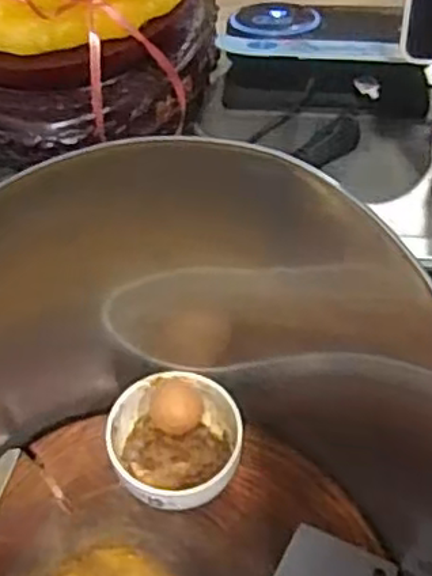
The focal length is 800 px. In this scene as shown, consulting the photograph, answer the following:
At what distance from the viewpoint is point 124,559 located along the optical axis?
0.632 m

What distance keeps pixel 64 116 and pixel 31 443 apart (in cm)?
31.1

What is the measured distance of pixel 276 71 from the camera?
24.14 inches

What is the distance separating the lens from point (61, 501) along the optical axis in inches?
25.80

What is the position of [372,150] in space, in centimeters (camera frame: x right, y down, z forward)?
(11.3, -10.0, 57.9)

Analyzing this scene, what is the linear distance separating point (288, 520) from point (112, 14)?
41.1 centimetres

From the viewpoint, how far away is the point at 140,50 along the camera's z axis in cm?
49.8

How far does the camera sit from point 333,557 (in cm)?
62.2

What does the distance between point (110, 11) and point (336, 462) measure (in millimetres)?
403

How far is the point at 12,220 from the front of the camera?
516mm

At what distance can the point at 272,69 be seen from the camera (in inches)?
24.25

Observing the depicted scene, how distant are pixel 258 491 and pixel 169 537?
8.1cm

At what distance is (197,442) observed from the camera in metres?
0.669

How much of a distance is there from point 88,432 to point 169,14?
1.218ft

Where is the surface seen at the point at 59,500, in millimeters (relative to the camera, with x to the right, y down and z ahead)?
(-128, 172, 655)

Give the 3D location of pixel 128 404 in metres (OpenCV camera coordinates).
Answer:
(-0.074, 0.096, 0.670)

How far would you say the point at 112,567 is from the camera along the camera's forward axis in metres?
0.629
